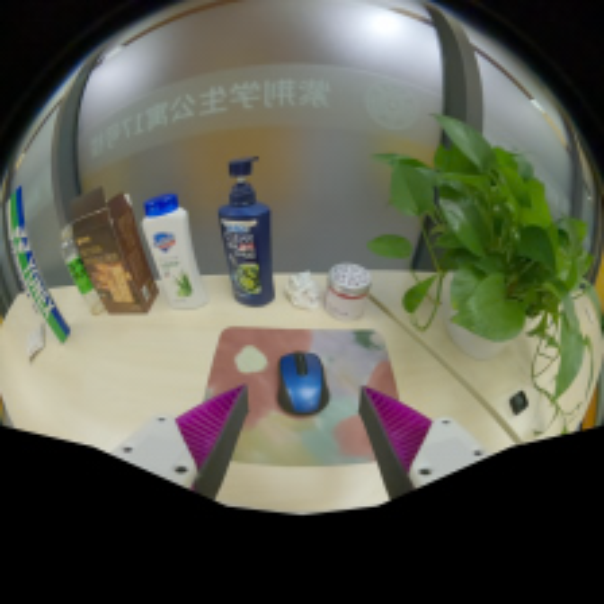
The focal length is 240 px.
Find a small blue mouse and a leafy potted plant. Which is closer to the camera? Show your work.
Small blue mouse: at (303, 386), depth: about 25.8 cm
Leafy potted plant: at (481, 195), depth: about 19.3 cm
Depths: 19.3 < 25.8
Closer: leafy potted plant
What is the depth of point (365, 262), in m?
0.605
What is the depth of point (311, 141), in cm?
39.0
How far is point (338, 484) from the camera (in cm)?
20.0
